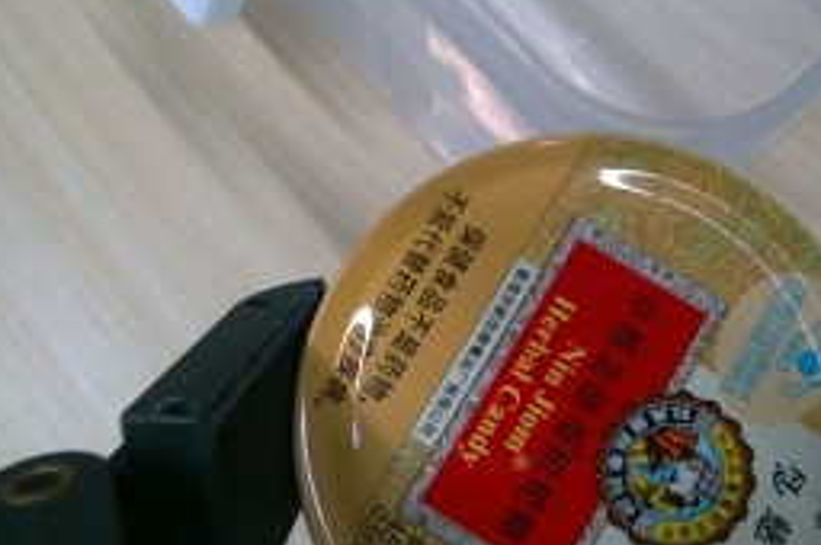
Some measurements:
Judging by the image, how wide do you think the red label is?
About 1.4cm, judging by the image.
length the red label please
My estimate is 3.3cm.
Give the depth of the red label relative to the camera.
About 7.8cm from the camera.
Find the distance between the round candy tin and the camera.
Approximately 7.7cm.
